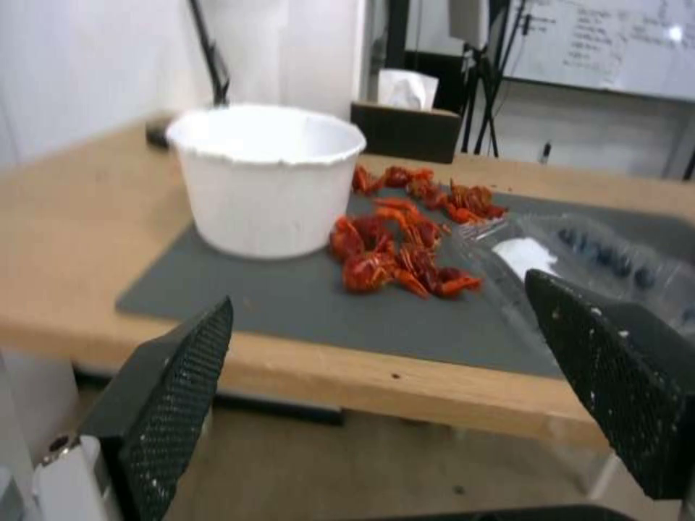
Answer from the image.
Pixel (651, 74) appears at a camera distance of 233.0cm.
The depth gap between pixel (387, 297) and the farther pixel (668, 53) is 191.1cm.
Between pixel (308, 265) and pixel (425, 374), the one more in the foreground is pixel (425, 374).
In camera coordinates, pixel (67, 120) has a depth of 93.7cm.
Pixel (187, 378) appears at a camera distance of 8.6cm.
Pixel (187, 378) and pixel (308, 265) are 33.0cm apart.
